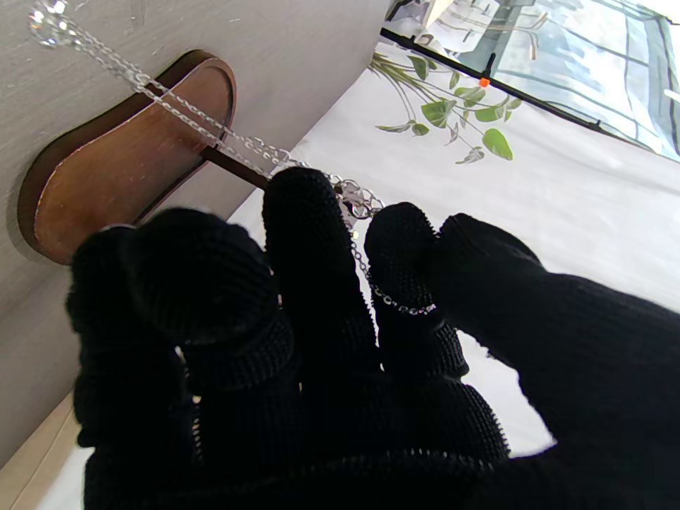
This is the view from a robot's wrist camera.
how far away is the point at (663, 253) from the camera in this shot
Answer:
0.801 metres.
How far apart are the point at (663, 253) and the point at (562, 247) in real space, point to point?
Answer:
I'd say 0.240 metres.
What's the z-distance of the point at (559, 144) from the camera?
Answer:
Looks like 0.966 metres.
